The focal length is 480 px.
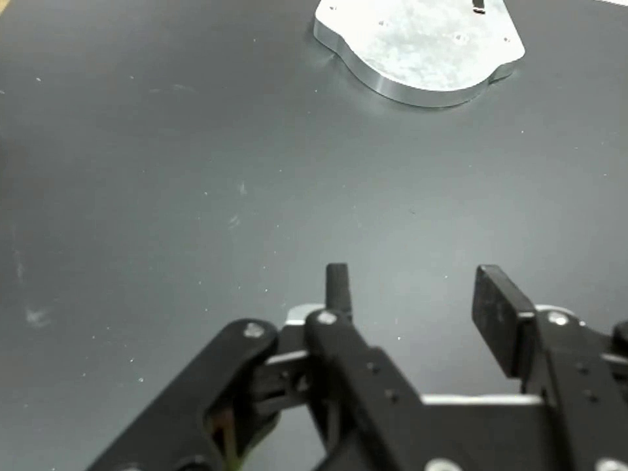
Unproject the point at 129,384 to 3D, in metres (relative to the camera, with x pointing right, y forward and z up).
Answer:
(-0.102, 0.268, -0.083)

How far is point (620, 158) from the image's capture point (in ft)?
1.331

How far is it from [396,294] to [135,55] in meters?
0.286

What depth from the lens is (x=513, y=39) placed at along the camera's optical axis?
0.441 meters

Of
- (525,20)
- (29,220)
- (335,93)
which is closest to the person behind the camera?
(29,220)

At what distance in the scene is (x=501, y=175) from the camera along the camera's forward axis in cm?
37.9

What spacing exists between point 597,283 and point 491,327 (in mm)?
238

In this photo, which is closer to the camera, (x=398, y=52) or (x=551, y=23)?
(x=398, y=52)

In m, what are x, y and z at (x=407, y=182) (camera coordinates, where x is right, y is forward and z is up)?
(0.072, 0.364, 0.040)

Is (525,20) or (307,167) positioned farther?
(525,20)

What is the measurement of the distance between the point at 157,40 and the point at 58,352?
268 millimetres

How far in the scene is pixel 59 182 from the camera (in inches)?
12.94

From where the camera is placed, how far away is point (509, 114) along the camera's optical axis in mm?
417

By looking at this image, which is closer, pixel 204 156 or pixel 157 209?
pixel 157 209

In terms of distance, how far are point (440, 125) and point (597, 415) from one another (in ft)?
1.135

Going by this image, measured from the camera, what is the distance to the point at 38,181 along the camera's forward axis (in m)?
0.327

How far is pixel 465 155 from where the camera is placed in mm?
386

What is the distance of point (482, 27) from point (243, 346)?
43.4cm

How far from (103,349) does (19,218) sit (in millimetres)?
108

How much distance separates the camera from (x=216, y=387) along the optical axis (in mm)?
97

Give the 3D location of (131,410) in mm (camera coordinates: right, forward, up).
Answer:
(-98, 262, -95)

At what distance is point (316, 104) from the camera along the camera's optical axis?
39.4 centimetres

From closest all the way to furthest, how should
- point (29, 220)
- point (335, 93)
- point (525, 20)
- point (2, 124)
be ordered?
point (29, 220) → point (2, 124) → point (335, 93) → point (525, 20)
